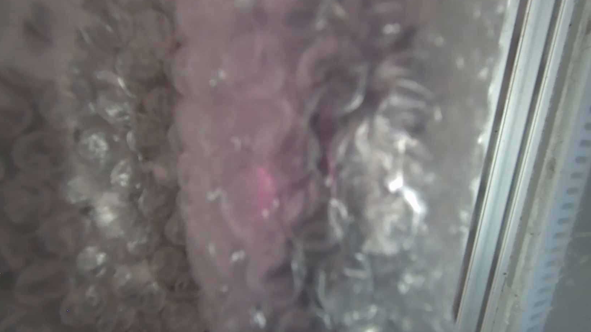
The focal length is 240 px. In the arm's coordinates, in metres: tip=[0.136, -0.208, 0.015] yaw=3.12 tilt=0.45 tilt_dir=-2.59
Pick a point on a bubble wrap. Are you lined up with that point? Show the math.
Bubble wrap: pixel (53, 158)
Going straight down, the gripper lands at: (313, 286)
Gap right in the image: about -0.070 m
Gap up in the image: about 0.057 m
Image right, in the arm's axes = (cos(yaw), sin(yaw)) = (cos(3.12), sin(3.12)) = (-1.000, 0.022)
Image up, in the arm's axes = (-sin(yaw), cos(yaw)) = (-0.022, -1.000)
Move = gap right * image right + gap up * image up = -0.070 * (-1.000, 0.022) + 0.057 * (-0.022, -1.000) = (0.069, -0.059) m
Target = tip + move = (0.136, -0.208) + (0.069, -0.059) = (0.205, -0.267) m
Distance to move = sqrt(0.069^2 + (-0.059)^2) = 0.091 m
Lined up (within 0.02 m)? 0.091 >= 0.02, so no
